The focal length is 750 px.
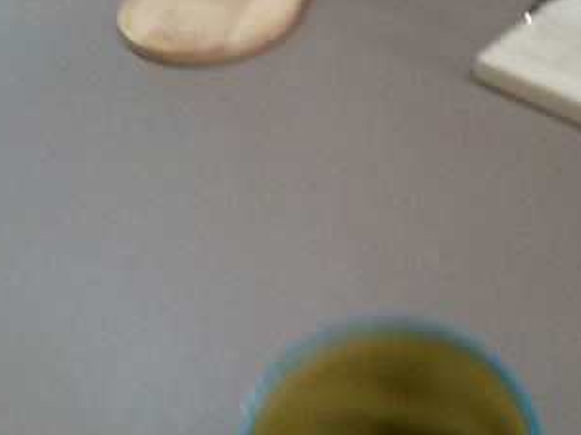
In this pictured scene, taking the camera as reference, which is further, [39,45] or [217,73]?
[39,45]

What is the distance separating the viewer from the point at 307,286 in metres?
0.365

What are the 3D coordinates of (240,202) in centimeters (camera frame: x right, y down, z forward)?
(-2.7, -0.9, 41.5)

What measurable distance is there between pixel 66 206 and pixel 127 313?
97 mm

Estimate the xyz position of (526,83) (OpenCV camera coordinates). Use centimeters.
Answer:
(14.0, -8.0, 43.5)

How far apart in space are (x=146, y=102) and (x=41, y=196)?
3.85 inches

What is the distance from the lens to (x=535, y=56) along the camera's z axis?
0.448 metres

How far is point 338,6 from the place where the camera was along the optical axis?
1.812 feet

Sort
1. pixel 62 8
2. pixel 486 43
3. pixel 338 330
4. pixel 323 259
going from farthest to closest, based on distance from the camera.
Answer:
pixel 62 8
pixel 486 43
pixel 323 259
pixel 338 330

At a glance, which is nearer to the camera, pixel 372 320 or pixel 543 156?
pixel 372 320

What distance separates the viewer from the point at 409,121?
44.5cm

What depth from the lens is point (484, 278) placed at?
0.354m

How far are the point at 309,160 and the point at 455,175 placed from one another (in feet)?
0.277

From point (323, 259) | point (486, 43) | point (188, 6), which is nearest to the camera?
point (323, 259)

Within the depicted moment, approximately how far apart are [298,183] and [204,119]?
9.0cm

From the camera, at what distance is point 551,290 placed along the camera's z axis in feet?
1.127

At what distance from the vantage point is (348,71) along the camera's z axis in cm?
49.1

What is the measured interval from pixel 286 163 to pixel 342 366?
8.59 inches

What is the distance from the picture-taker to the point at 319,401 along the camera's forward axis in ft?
0.776

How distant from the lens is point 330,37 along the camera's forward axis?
1.717 feet

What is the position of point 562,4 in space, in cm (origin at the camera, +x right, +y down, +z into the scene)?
(18.0, -14.1, 48.4)

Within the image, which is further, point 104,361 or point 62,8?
point 62,8

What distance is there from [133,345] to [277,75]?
0.727 ft
